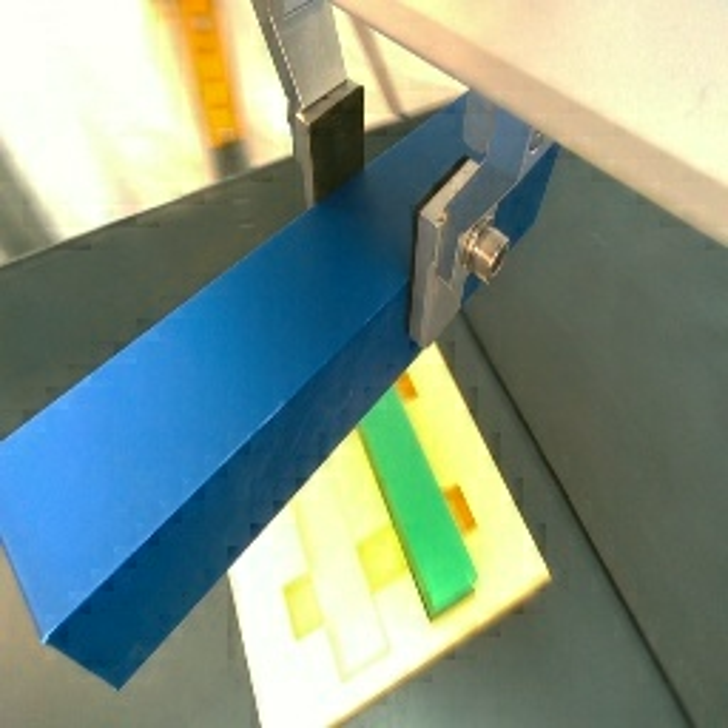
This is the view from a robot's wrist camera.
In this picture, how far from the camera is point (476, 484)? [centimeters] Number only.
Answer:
37.7
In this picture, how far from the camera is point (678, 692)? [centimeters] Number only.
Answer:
34.8
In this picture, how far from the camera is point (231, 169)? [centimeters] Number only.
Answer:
46.9
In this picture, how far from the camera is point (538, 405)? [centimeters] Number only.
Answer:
44.4
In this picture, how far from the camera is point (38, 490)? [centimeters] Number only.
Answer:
8.8
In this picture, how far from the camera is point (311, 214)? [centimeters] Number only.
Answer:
13.4
